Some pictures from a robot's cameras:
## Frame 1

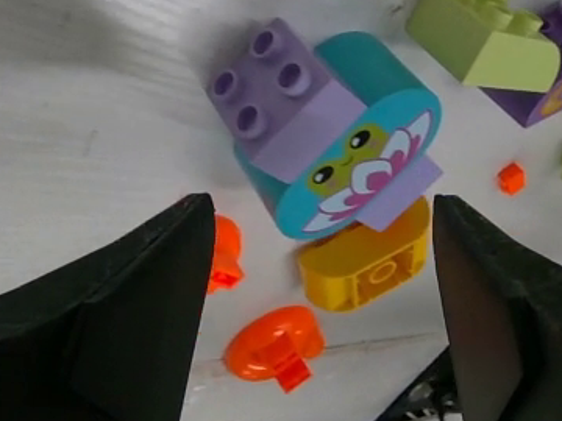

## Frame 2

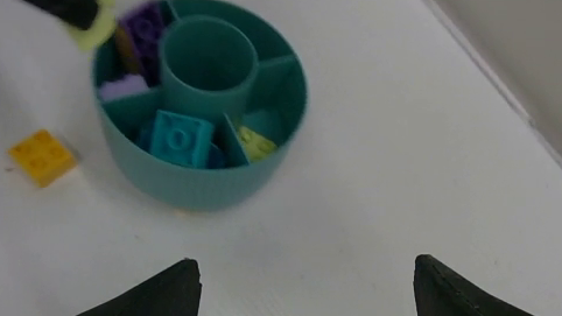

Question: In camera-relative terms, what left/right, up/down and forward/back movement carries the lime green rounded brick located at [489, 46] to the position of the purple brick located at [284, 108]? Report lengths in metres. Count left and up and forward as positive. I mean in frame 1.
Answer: (+0.059, -0.020, -0.021)

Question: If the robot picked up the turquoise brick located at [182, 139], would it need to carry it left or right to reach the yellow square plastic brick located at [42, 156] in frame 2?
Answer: left

